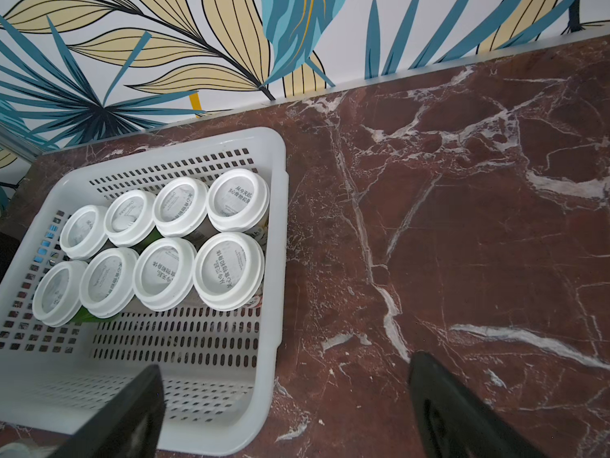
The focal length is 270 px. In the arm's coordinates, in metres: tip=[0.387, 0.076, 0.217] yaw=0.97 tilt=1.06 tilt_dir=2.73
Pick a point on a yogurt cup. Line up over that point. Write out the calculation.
Yogurt cup: pixel (229, 259)
Where the gripper would land: (354, 385)
Error right in the image ≈ -0.102 m
Error up in the image ≈ 0.098 m
Image right, in the arm's axes = (cos(yaw), sin(yaw)) = (cos(0.97), sin(0.97)) = (0.565, 0.825)
Image up, in the arm's axes = (-sin(yaw), cos(yaw)) = (-0.825, 0.565)
Move = error right × image right + error up × image up = -0.102 × (0.565, 0.825) + 0.098 × (-0.825, 0.565) = (-0.138, -0.029) m
Goal = tip + move = (0.387, 0.076) + (-0.138, -0.029) = (0.249, 0.047) m
Length of the move = √((-0.138)² + (-0.029)²) = 0.141 m
Lined up before moving (within 0.02 m)? 0.141 ≥ 0.02, so no
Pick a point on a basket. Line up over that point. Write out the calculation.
Basket: pixel (40, 375)
Where the gripper would land: (354, 385)
Error right in the image ≈ -0.354 m
Error up in the image ≈ 0.006 m
Image right, in the arm's axes = (cos(yaw), sin(yaw)) = (cos(0.97), sin(0.97)) = (0.565, 0.825)
Image up, in the arm's axes = (-sin(yaw), cos(yaw)) = (-0.825, 0.565)
Move = error right × image right + error up × image up = -0.354 × (0.565, 0.825) + 0.006 × (-0.825, 0.565) = (-0.205, -0.289) m
Goal = tip + move = (0.387, 0.076) + (-0.205, -0.289) = (0.182, -0.213) m
Length of the move = √((-0.205)² + (-0.289)²) = 0.354 m
Lined up before moving (within 0.02 m)? 0.354 ≥ 0.02, so no
